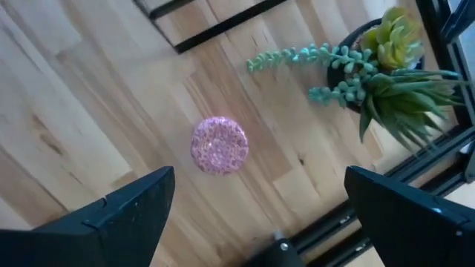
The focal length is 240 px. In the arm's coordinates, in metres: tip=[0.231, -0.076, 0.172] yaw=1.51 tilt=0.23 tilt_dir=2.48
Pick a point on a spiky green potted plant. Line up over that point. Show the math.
Spiky green potted plant: at (378, 67)
Going straight down, the gripper lands at: (234, 127)
Gap right in the picture ≈ 0.139 m
Gap up in the picture ≈ 0.061 m
Picture right, in the arm's axes = (cos(yaw), sin(yaw)) = (cos(1.51), sin(1.51)) = (0.061, 0.998)
Picture up, in the arm's axes = (-sin(yaw), cos(yaw)) = (-0.998, 0.061)
Move = gap right × picture right + gap up × picture up = 0.139 × (0.061, 0.998) + 0.061 × (-0.998, 0.061) = (-0.052, 0.142) m
New position = tip + move = (0.231, -0.076) + (-0.052, 0.142) = (0.179, 0.066) m
Distance to move = √((-0.052)² + 0.142²) = 0.151 m
Lined up to begin with (within 0.02 m)? 0.151 ≥ 0.02, so no
